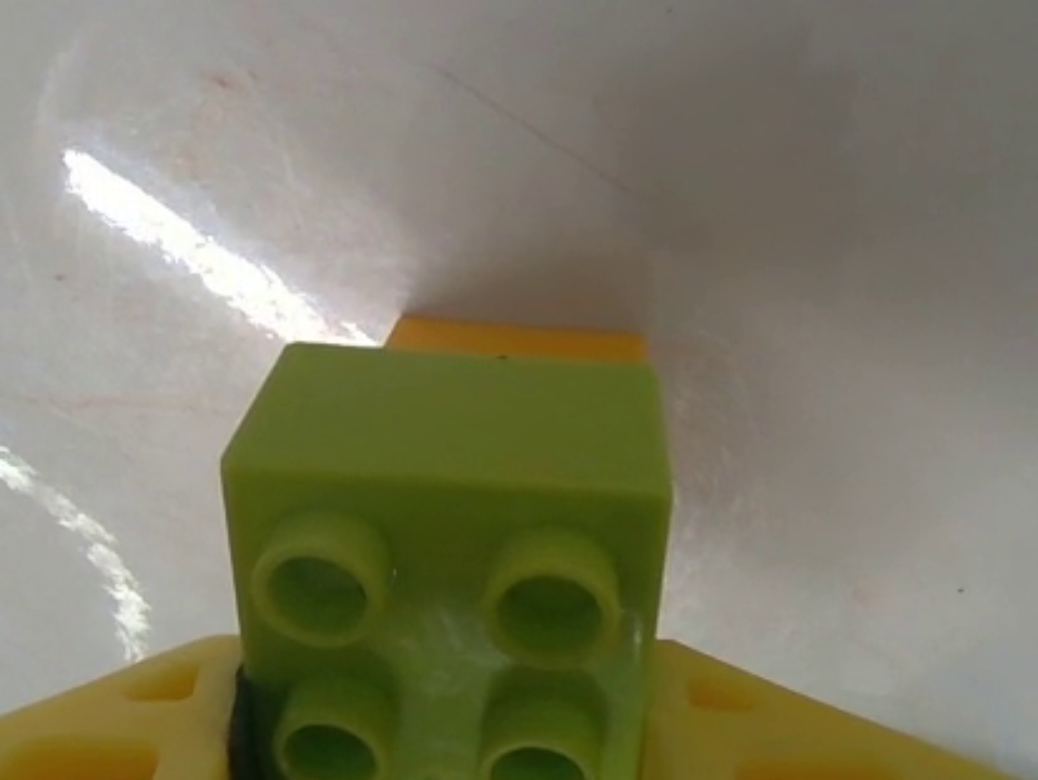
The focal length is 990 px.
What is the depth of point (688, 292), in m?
0.12
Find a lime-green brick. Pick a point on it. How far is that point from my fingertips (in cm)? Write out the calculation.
Where the fingertips would meet: at (445, 686), depth ≈ 9.4 cm
Lime-green brick: at (450, 520), depth ≈ 7.0 cm
Forward = object depth − fingertip depth = 7.0 − 9.4 = -2.4 cm
Right of the fingertips ≈ 0.0 cm
Down from the fingertips ≈ -2.0 cm
Total distance = √(forward² + right² + down²) = √((-2.4)² + 0.0² + (-2.0)²) = 3.1 cm
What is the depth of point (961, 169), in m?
0.11
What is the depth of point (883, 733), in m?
0.07
